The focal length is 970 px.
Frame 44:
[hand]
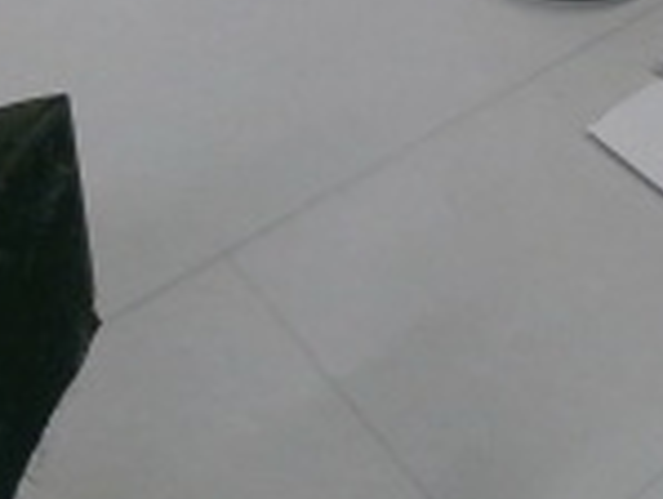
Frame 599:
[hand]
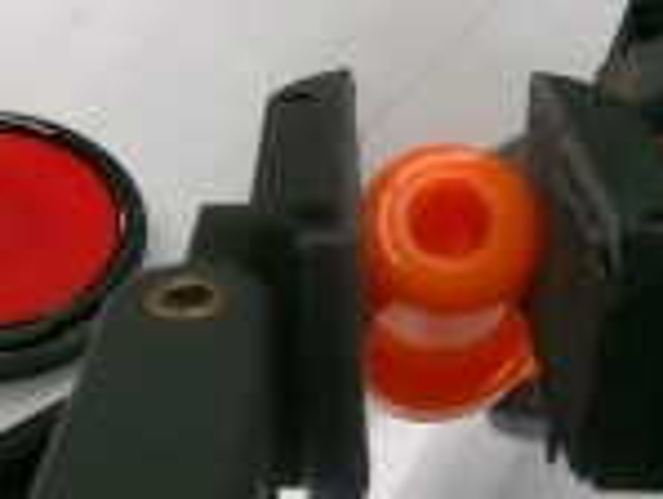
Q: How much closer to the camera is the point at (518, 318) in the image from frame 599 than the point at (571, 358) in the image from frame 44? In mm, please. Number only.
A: 90
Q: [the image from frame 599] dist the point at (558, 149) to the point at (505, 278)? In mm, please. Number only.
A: 14
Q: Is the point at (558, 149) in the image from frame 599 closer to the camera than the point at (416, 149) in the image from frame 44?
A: Yes
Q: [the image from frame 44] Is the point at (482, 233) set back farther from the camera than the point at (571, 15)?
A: No
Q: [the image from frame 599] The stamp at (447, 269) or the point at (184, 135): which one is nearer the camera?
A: stamp at (447, 269)
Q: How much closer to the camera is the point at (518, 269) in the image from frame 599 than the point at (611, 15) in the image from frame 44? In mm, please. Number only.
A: 157
